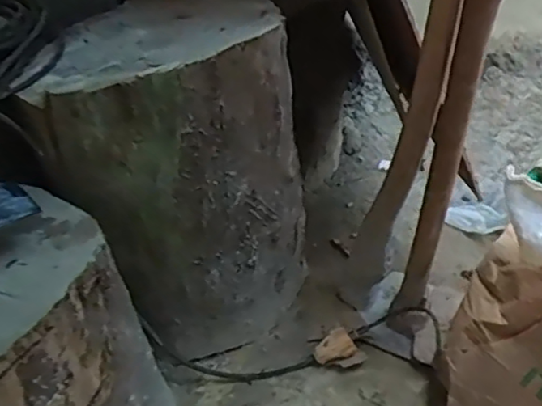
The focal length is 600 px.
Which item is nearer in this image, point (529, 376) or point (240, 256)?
point (529, 376)

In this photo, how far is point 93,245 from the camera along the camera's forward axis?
682 millimetres

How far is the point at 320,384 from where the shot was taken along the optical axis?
95.0 centimetres

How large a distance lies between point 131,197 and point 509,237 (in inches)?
21.71

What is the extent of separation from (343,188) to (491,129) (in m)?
0.389

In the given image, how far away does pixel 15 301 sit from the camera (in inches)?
24.21

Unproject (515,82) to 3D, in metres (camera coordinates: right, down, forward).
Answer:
(0.599, -0.295, 1.481)

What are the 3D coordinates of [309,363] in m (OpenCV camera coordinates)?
(0.061, 0.258, 0.977)

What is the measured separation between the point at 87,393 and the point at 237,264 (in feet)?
1.053

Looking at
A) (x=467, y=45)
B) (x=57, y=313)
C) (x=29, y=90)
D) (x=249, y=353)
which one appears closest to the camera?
(x=57, y=313)

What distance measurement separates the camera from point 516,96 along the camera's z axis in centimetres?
146.9

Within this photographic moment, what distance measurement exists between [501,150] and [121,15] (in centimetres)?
89.6

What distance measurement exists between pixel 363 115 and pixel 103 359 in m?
1.059

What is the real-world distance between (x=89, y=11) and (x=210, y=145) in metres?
0.742

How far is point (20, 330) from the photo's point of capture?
578mm

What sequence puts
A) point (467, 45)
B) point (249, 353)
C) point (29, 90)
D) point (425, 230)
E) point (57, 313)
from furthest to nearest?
point (249, 353), point (425, 230), point (29, 90), point (467, 45), point (57, 313)

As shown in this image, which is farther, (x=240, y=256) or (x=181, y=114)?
(x=240, y=256)

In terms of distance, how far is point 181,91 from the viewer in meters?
0.719

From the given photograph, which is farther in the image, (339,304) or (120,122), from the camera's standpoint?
(339,304)

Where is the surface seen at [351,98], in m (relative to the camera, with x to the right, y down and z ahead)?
(0.210, -0.275, 1.575)

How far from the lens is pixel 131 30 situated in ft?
2.858

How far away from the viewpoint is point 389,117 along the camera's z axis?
1551mm

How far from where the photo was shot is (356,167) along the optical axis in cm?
144.2
